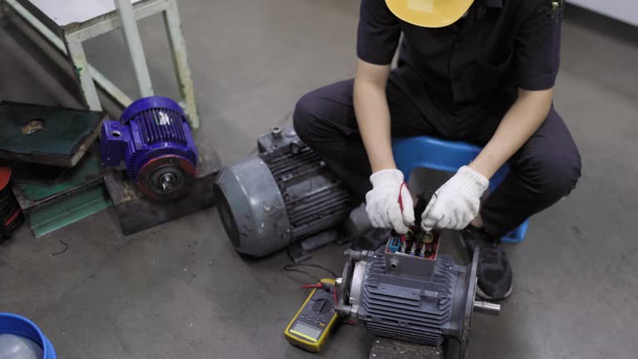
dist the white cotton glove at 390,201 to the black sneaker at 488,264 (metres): 0.42
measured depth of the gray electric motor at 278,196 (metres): 2.12
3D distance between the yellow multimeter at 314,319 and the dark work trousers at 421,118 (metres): 0.58
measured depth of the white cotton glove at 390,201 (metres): 1.92
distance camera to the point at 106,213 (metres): 2.39
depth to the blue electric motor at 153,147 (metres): 2.20
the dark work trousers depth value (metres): 2.17
